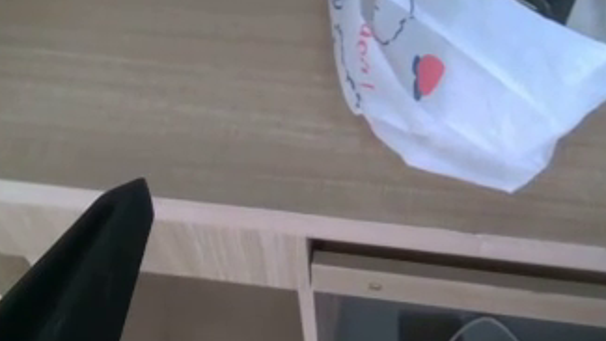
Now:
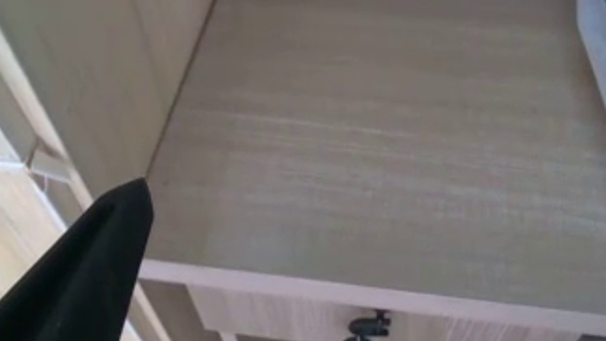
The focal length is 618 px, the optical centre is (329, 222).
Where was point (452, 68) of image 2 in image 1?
[216, 6]
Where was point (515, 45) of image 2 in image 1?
out of view
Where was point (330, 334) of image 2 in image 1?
hidden
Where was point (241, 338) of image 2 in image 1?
hidden
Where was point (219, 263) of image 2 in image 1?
out of view
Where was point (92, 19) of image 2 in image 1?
out of view
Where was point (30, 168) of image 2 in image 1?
out of view
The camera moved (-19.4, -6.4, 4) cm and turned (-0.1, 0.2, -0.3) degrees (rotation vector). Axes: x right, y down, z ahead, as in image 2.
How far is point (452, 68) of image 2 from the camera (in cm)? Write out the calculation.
Same point in image 1: (216, 6)
Lens distortion: small
With the camera's turn undone = (216, 6) rotated by (0.1, -0.2, 0.3) degrees = (215, 4)
Disparity in x = 215 − 452 = -237 px
Pixels from centre = 215 − 329 = -114 px
Depth = (focal length × move right − pixels from centre × move ahead) ÷ disparity = (618 × (-19.4) − (-114) × 4) ÷ (-237) = (-11989.2 − (-456)) ÷ (-237) = -11533.2 ÷ (-237) = 48.7 cm
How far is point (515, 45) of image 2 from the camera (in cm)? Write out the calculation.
Same point in image 1: out of view, so can't triangulate
Estimated depth ≈ 49.8 cm
